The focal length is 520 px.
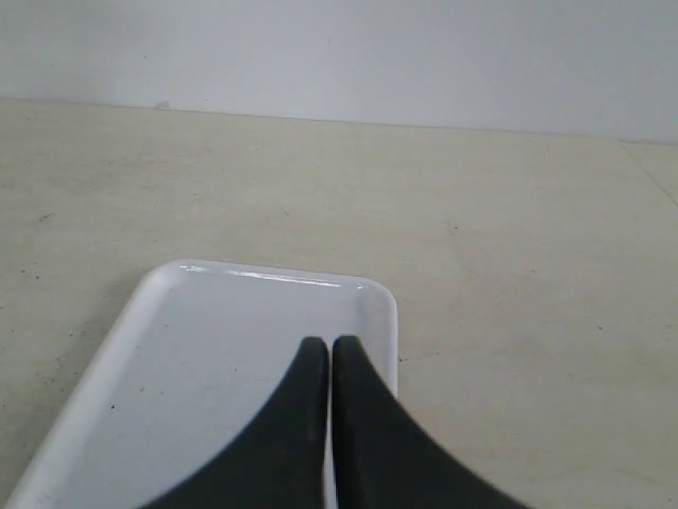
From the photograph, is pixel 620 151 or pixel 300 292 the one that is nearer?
pixel 300 292

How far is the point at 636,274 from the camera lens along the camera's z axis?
452mm

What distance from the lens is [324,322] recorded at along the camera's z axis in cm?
38.4

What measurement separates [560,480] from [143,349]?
0.890ft

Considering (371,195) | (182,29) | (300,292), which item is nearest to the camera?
(300,292)

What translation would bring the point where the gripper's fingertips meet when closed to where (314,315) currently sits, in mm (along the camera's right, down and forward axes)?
(-17, 30, 269)

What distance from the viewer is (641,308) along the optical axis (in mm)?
417

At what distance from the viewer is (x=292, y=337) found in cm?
37.1

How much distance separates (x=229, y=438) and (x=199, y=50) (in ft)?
1.55

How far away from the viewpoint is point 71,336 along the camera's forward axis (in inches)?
14.33

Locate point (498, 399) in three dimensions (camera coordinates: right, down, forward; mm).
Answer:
(104, 108, 340)

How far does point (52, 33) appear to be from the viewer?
0.62 meters

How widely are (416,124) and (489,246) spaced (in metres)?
0.25

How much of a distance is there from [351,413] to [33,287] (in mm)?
393

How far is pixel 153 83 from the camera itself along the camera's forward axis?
2.143 ft

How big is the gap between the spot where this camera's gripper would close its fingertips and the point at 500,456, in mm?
233

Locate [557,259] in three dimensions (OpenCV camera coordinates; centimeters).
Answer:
(19.4, 2.4, 46.2)

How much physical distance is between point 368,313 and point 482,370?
0.09m

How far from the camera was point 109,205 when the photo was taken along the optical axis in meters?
0.49

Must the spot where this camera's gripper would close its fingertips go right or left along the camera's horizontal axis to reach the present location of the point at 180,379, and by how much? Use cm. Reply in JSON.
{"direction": "left", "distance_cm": 10.0}

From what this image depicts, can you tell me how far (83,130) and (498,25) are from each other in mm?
488

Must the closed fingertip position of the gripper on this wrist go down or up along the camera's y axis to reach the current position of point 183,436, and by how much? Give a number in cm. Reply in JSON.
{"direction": "down", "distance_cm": 8.7}

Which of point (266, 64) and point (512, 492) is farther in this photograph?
point (266, 64)

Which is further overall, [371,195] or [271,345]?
[371,195]

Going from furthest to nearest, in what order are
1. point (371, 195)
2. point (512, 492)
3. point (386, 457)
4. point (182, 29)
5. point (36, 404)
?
point (182, 29), point (371, 195), point (36, 404), point (512, 492), point (386, 457)

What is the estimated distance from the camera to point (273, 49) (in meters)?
0.62

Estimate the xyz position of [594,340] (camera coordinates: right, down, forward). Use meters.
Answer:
(0.189, 0.079, 0.386)
